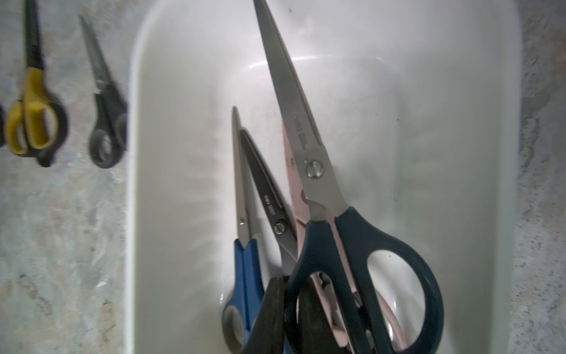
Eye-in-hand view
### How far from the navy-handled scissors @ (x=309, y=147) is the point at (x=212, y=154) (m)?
0.086

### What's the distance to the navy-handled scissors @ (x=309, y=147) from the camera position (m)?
0.095

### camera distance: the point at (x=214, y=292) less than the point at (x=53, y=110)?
Yes

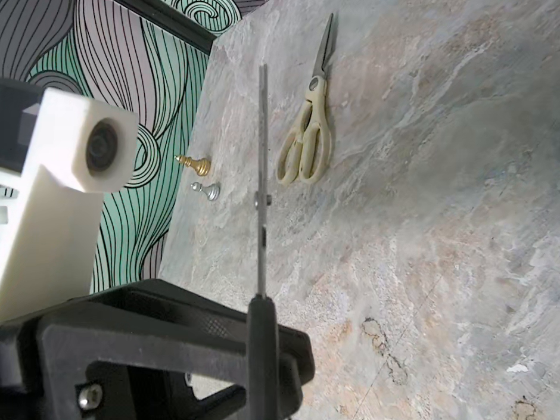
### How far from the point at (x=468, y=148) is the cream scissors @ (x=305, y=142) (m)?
0.173

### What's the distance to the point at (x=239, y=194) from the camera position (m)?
0.526

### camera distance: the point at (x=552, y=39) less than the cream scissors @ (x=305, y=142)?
Yes

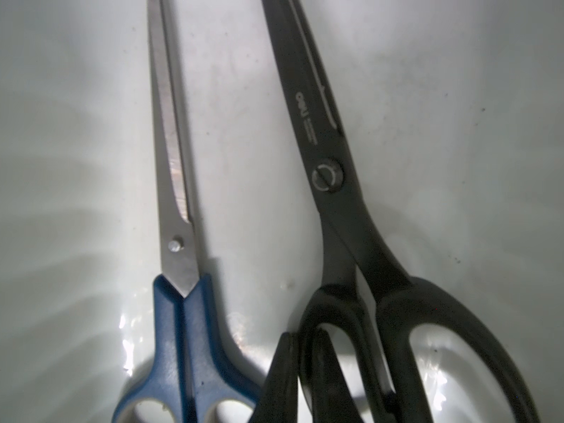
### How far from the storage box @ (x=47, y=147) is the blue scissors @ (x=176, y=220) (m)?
0.040

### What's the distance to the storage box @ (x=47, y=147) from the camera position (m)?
0.076

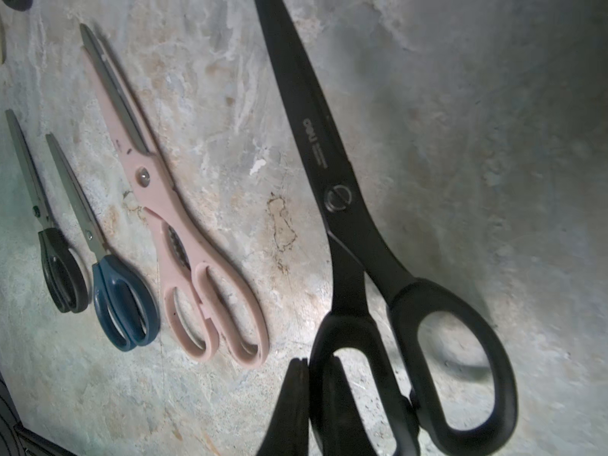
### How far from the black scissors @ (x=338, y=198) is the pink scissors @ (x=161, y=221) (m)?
0.125

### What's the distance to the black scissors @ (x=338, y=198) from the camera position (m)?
0.089

